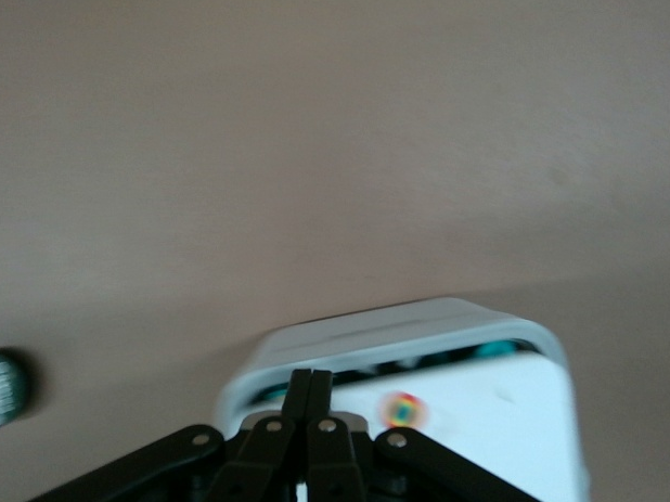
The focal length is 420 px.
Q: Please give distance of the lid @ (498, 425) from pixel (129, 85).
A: 11.8 inches
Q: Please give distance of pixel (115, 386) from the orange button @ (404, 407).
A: 8.7 inches
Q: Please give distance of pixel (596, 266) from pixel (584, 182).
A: 2.3 inches
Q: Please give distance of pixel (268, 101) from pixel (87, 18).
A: 5.2 inches
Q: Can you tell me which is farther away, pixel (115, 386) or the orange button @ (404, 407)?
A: pixel (115, 386)
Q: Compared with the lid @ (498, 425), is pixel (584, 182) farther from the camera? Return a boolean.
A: true
